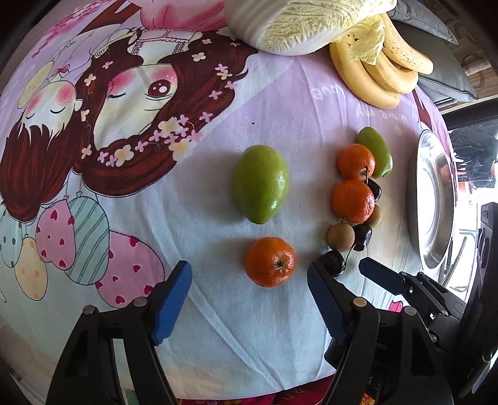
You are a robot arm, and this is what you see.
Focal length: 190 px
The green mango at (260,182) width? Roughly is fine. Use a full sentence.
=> The true width of the green mango at (260,182) is 4 cm.
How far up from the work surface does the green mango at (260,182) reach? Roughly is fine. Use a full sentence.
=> The green mango at (260,182) rises 3 cm from the work surface.
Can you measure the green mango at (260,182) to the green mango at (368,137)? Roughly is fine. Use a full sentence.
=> The vector from the green mango at (260,182) to the green mango at (368,137) has a length of 14 cm.
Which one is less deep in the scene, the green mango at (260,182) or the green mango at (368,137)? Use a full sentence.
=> Of the green mango at (260,182) and the green mango at (368,137), the shallower in depth is the green mango at (260,182).
